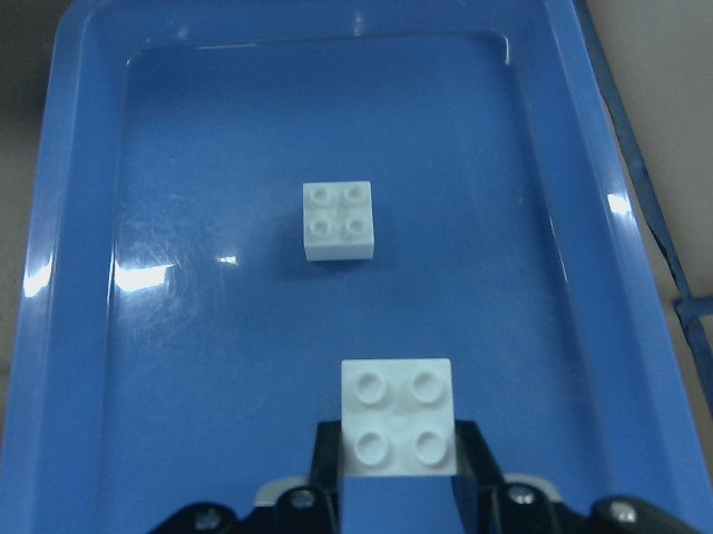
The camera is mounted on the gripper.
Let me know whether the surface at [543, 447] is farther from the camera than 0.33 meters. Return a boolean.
False
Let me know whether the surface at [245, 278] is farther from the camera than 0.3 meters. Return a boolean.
False
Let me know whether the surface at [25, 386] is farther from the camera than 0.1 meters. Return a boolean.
True
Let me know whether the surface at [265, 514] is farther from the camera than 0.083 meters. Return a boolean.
True
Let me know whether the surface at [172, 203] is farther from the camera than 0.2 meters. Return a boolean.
True
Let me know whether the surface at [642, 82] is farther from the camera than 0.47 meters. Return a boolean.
False
